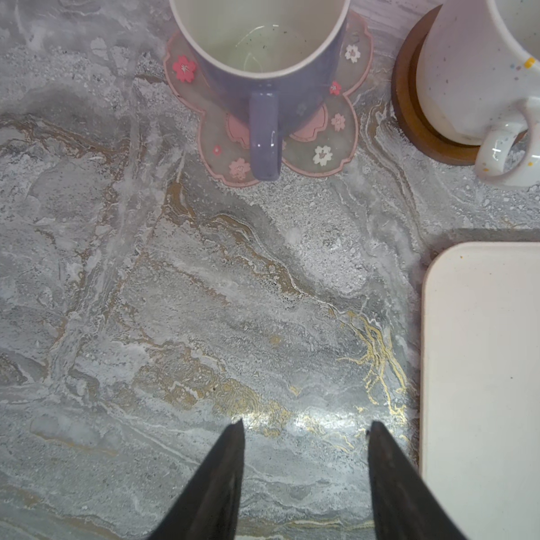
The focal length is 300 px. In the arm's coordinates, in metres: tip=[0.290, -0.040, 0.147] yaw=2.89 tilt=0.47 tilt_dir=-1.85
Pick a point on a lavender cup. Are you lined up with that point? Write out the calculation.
Lavender cup: at (265, 50)
Where the gripper would land: (299, 336)
Gap right in the image ≈ -0.026 m
Gap up in the image ≈ 0.200 m
Image right, in the arm's axes = (cos(yaw), sin(yaw)) = (cos(2.89), sin(2.89)) = (-0.969, 0.249)
Image up, in the arm's axes = (-sin(yaw), cos(yaw)) = (-0.249, -0.969)
Move = gap right × image right + gap up × image up = -0.026 × (-0.969, 0.249) + 0.200 × (-0.249, -0.969) = (-0.025, -0.200) m
Target = tip + move = (0.290, -0.040) + (-0.025, -0.200) = (0.265, -0.240) m
Length of the move = √((-0.025)² + (-0.200)²) = 0.202 m
Lined up (within 0.02 m)? 0.202 ≥ 0.02, so no
